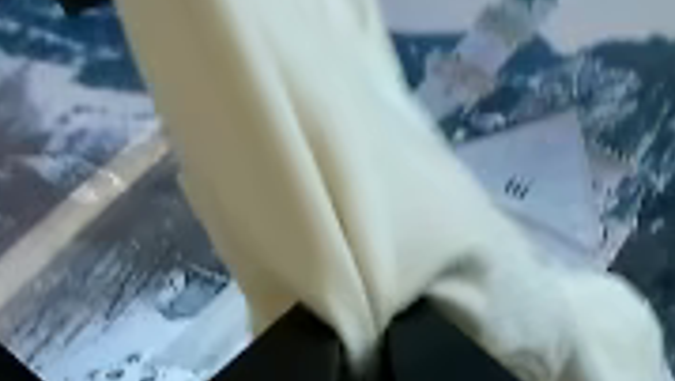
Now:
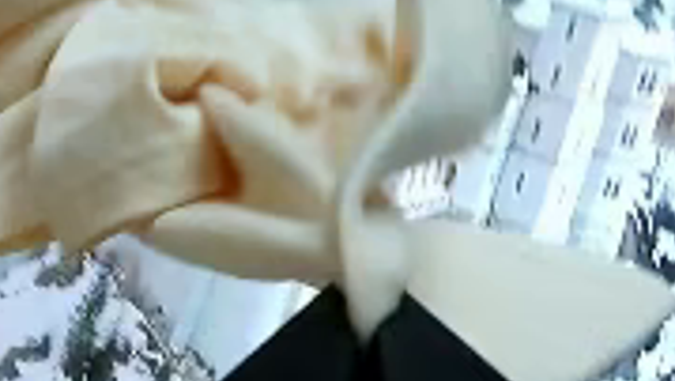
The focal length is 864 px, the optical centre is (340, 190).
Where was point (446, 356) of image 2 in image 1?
on the gripper
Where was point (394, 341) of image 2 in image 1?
on the gripper
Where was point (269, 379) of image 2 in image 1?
on the gripper
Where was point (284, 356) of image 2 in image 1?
on the gripper
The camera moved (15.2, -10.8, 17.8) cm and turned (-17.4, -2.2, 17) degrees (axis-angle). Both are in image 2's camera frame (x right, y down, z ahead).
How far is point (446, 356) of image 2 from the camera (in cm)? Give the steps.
In image 1: it moves with the camera, so can't triangulate
Depth by eye ≈ 12.5 cm
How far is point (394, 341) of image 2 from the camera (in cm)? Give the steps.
In image 1: it moves with the camera, so can't triangulate
Depth by eye ≈ 13.2 cm
